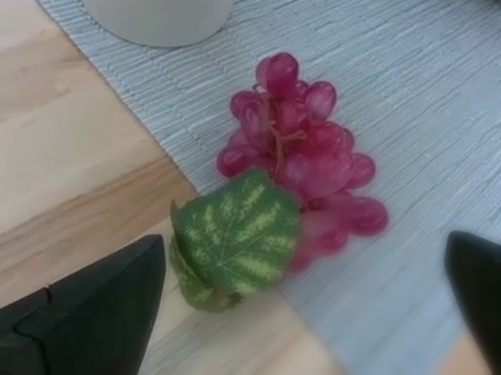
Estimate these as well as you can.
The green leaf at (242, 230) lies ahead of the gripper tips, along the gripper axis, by 0.04 meters.
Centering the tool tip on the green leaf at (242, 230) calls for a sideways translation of 0.02 meters to the left.
